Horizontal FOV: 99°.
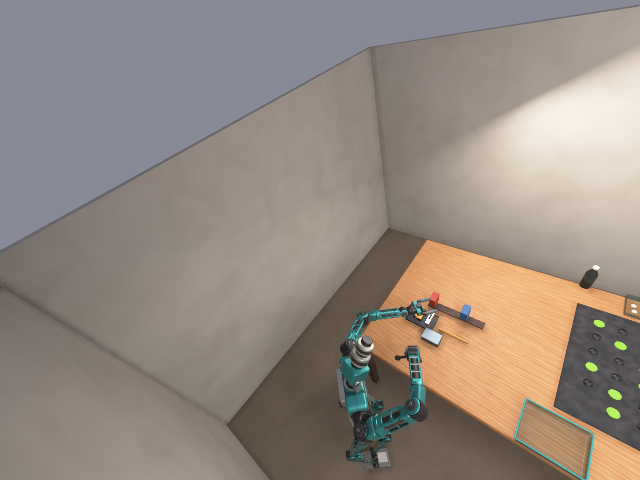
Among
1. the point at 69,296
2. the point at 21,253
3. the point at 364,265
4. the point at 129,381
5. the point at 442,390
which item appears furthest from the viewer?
the point at 364,265

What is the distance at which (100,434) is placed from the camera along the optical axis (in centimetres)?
93.9

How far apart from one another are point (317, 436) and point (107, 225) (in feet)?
7.730

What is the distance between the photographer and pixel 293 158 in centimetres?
235.1

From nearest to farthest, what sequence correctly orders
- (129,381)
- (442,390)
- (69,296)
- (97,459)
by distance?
(97,459), (69,296), (129,381), (442,390)

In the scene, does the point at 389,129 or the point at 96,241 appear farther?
the point at 389,129

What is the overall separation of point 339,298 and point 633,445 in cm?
249.0

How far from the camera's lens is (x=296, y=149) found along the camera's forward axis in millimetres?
2347

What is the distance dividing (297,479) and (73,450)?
6.835ft

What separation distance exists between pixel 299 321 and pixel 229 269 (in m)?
1.274

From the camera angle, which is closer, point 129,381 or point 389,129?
point 129,381

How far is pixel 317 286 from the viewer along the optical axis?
3.200m

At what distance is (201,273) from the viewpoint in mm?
2002

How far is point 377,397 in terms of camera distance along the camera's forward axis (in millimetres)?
2551

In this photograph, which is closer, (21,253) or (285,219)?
(21,253)

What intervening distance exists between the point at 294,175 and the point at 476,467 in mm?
2697

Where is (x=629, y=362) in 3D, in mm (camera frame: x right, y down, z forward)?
(1920, 760, 1697)

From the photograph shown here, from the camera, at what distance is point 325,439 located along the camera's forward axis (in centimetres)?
241.0

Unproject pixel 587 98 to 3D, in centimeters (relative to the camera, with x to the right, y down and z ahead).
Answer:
(192.5, -101.8, 196.8)

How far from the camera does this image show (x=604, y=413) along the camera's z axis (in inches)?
61.24

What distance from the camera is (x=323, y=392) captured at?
2.697 metres

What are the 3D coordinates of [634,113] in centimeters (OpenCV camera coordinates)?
(215.3, -86.6, 187.2)

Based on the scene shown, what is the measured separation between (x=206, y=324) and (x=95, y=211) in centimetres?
113.5
